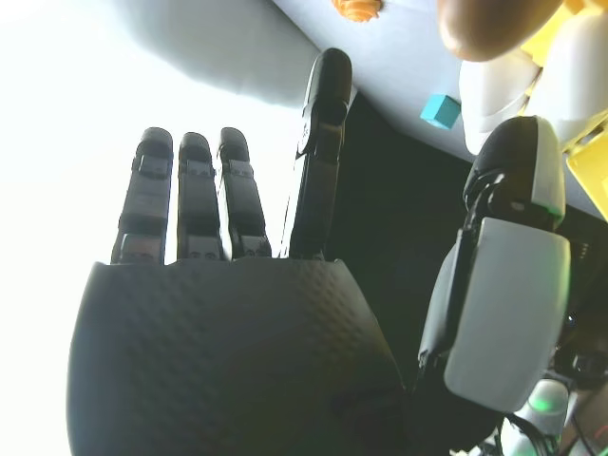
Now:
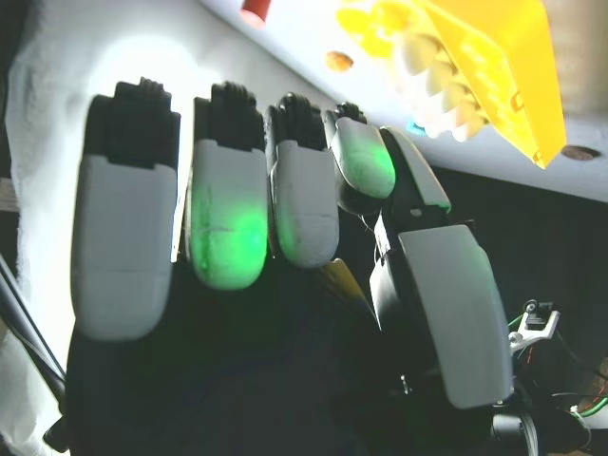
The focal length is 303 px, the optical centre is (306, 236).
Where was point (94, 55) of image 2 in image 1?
out of view
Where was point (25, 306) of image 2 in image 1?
out of view
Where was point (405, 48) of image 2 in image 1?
[591, 51]
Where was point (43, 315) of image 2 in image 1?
out of view
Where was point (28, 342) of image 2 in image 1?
out of view
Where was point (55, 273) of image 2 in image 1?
out of view
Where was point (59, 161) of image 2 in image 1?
out of view
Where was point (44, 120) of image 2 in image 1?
out of view
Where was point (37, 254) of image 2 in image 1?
out of view
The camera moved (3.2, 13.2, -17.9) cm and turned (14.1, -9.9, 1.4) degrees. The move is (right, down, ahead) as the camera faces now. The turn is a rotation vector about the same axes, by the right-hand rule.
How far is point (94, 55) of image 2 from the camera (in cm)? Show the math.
In image 1: out of view, so can't triangulate
Estimated depth ≈ 39.0 cm
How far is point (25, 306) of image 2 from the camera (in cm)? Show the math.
In image 1: out of view, so can't triangulate
Estimated depth ≈ 35.9 cm
